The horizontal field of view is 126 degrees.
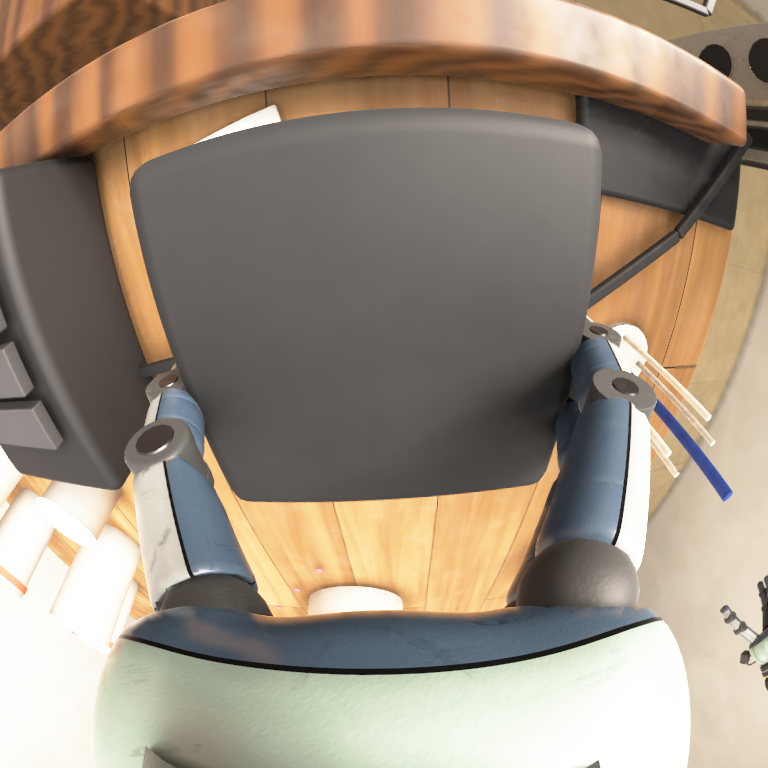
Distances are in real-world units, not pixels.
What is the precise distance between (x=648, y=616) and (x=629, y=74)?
274 mm

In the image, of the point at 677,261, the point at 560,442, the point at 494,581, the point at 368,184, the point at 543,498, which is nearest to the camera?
the point at 368,184

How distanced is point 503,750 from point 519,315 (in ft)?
0.30

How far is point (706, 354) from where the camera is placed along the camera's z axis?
1.12 m

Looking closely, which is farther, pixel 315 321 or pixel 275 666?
pixel 315 321

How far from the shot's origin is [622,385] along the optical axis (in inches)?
2.71

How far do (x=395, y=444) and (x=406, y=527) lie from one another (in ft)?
1.25

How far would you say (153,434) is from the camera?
0.255ft

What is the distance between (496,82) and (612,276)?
179 millimetres

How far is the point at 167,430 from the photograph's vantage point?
79 millimetres

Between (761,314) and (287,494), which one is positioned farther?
(761,314)

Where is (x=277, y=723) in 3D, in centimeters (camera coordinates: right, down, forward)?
(-0.9, 2.9, 1.9)

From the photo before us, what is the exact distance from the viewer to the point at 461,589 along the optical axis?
582 mm

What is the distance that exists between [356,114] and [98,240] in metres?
0.28

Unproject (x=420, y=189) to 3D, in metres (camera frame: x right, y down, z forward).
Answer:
(0.008, -0.044, 0.070)

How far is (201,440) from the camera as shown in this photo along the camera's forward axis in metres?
0.09

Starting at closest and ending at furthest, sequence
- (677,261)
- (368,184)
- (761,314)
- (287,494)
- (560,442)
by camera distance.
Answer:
(368,184), (560,442), (287,494), (677,261), (761,314)

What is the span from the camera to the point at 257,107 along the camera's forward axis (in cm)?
18.4

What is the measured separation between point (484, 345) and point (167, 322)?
0.296ft

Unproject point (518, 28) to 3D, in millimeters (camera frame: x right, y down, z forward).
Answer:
(77, -203, 114)

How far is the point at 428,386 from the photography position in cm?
9.9

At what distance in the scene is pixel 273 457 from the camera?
0.11 m

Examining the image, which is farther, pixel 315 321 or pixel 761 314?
pixel 761 314
